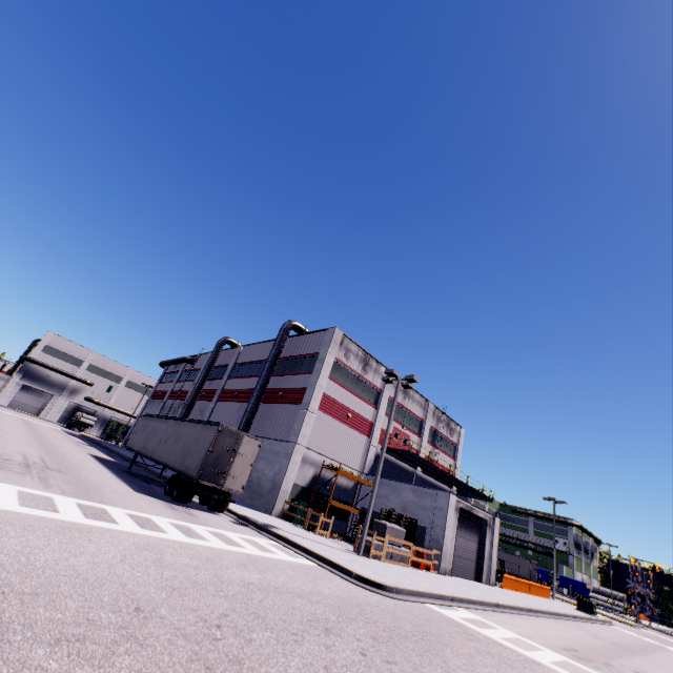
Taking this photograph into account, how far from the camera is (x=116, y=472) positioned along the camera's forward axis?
19.9 metres

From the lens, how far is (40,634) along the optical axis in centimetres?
357

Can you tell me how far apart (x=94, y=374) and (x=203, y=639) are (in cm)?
8246

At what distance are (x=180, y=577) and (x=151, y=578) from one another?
0.68 meters

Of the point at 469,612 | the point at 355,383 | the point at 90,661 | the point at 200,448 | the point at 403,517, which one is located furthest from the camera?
the point at 355,383

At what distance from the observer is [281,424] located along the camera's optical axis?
27.2 m

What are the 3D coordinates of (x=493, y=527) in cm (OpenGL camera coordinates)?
(1285, -1561, -2752)

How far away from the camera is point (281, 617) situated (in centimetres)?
627

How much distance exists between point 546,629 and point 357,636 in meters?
15.3

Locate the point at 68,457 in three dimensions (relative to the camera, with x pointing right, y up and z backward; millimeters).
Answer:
(-15335, -6959, -19281)

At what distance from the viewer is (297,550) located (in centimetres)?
1371

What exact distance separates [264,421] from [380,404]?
35.2 feet

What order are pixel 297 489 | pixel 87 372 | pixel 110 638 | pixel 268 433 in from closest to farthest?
pixel 110 638
pixel 297 489
pixel 268 433
pixel 87 372

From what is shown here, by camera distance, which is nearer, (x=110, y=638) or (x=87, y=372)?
(x=110, y=638)

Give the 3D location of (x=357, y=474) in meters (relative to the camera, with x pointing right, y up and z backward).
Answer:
(1.63, -10.98, -26.72)

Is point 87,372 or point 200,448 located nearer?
point 200,448

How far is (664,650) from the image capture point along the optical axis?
2477 centimetres

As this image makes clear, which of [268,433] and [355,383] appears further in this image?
[355,383]

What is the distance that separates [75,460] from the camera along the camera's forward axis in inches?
760

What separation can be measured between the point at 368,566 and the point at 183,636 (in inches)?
478

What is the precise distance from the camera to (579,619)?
2544 centimetres

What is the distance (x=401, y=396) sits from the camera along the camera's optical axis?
113ft

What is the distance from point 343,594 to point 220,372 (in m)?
34.9
